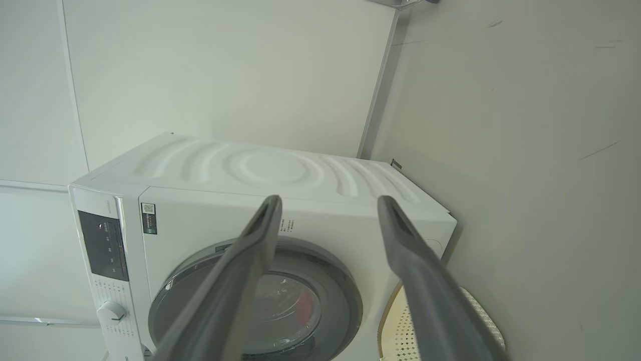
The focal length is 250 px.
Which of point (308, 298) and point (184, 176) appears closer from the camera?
point (184, 176)

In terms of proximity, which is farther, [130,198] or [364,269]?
[364,269]

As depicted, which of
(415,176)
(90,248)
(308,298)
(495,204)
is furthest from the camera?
(415,176)

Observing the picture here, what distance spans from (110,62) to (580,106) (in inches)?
46.77

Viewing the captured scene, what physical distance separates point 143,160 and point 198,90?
437 mm

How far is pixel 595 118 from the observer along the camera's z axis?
0.349 metres

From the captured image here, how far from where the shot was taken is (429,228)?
557 mm

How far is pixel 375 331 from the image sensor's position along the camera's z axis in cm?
66.8

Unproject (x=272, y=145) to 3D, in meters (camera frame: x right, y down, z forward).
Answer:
(-0.195, -0.220, 0.986)

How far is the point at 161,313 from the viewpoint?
1.538 feet

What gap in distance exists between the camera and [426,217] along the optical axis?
1.844 feet

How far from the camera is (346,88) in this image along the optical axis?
3.127 feet

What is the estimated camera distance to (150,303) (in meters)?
0.499

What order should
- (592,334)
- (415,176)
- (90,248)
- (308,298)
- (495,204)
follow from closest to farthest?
(592,334), (90,248), (495,204), (308,298), (415,176)

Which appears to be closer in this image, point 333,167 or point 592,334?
point 592,334

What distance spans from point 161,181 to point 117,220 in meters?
0.099

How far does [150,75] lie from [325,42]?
60.5cm

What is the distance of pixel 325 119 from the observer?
3.233 feet

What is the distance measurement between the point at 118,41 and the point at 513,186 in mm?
1141

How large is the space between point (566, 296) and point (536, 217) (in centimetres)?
13.2

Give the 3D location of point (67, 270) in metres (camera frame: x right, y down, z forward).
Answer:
(-1.068, 0.296, 0.989)

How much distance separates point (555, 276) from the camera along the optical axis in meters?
0.382

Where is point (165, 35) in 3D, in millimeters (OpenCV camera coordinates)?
(-497, -522, 761)
